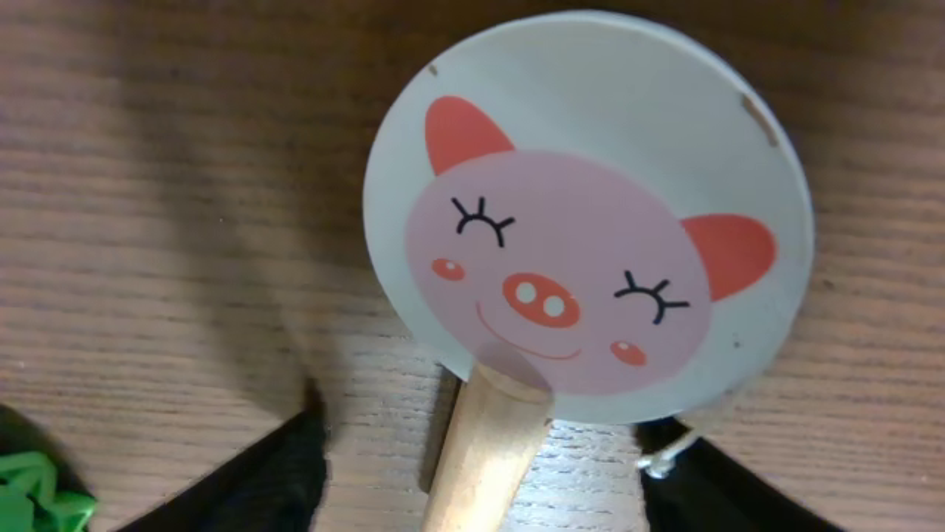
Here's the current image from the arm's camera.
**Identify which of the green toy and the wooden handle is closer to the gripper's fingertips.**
wooden handle

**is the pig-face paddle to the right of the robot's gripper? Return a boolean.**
True

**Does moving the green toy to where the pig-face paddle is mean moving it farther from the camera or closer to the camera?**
closer

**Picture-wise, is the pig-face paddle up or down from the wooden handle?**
up

